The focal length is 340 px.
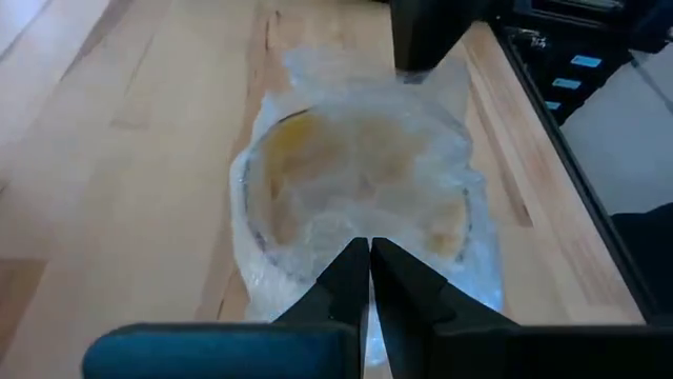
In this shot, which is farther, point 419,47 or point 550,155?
point 550,155

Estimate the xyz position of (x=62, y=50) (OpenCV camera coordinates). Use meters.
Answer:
(-0.227, -0.117, 0.275)

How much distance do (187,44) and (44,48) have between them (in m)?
0.108

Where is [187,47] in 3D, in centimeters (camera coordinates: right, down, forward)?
(-13.9, -13.3, 30.9)

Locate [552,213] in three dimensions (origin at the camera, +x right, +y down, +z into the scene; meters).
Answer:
(0.181, 0.016, 0.286)

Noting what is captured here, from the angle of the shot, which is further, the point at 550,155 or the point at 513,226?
the point at 550,155

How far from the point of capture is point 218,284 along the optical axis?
20.0 centimetres

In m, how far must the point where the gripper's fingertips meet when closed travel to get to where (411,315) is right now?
0.043

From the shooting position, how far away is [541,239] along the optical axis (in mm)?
269

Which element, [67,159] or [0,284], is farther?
[67,159]

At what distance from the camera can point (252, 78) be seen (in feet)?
0.997

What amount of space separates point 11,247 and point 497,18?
56.0 cm

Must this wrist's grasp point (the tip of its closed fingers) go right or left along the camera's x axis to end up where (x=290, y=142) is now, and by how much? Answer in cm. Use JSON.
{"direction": "left", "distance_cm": 3.0}

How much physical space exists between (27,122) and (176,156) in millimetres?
101

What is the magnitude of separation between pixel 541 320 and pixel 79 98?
1.208ft

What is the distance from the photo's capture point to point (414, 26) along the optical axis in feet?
0.492

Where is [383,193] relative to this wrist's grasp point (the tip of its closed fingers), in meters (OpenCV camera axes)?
(0.008, -0.019, 0.030)

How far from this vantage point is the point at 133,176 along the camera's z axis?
0.227 meters

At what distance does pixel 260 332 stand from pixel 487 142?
1.077 ft

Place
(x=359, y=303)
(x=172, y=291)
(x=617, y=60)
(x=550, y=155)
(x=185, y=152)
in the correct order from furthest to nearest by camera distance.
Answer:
(x=617, y=60)
(x=550, y=155)
(x=185, y=152)
(x=172, y=291)
(x=359, y=303)

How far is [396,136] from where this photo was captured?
0.142 metres

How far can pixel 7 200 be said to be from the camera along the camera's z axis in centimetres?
20.1

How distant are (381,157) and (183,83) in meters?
0.218

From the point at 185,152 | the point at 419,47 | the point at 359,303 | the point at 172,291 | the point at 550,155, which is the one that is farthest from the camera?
the point at 550,155

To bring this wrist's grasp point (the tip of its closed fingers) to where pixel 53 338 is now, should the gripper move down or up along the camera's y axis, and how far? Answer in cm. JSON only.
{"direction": "down", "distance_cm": 5.3}

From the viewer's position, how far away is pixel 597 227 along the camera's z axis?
0.936 feet

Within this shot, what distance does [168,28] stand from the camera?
31.8 cm
